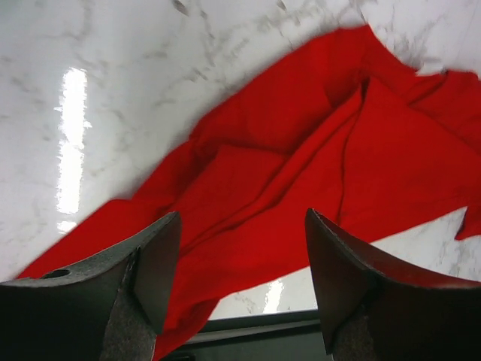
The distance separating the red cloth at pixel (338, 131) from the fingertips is 16.6 centimeters.
